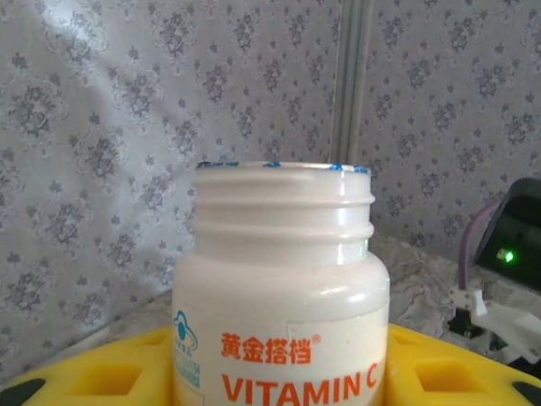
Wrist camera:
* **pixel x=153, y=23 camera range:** 16.9 inches.
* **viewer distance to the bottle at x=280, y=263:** 2.3 inches.
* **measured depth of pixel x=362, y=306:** 2.4 inches.
